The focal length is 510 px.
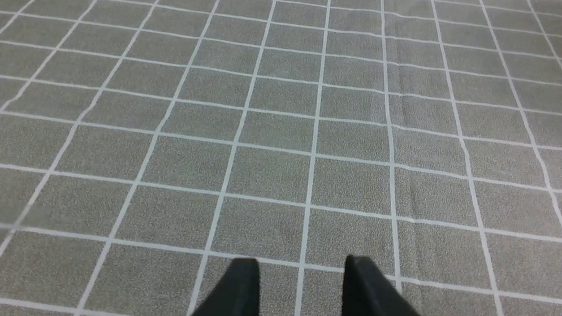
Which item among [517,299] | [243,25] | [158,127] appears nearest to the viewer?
[517,299]

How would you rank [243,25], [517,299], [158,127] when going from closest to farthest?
[517,299] → [158,127] → [243,25]

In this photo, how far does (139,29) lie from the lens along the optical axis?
0.406m

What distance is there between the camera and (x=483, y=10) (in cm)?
48.1

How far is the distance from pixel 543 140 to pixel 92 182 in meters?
0.286

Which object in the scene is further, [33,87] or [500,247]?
[33,87]

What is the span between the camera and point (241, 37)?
1.335ft

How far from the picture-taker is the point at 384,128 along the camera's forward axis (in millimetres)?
337

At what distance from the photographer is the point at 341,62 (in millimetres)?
393

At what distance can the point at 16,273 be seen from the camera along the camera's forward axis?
0.242 m

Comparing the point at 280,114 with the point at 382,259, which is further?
the point at 280,114

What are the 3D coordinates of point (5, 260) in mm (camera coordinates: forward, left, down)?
(246, 132, 49)

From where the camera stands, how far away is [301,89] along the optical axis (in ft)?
1.192

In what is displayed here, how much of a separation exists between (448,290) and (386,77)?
7.18 inches

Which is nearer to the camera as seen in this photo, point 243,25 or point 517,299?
point 517,299

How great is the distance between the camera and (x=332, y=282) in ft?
0.817

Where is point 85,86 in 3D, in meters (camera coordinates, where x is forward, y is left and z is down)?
(0.347, 0.132, -0.049)

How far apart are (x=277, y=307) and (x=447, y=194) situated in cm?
12.4

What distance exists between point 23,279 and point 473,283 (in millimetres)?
216

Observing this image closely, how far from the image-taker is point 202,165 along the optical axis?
300 millimetres

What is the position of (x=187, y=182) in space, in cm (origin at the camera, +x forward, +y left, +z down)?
(29.0, 5.3, 1.4)

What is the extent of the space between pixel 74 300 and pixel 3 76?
0.190 m

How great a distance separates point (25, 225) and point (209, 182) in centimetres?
9.6
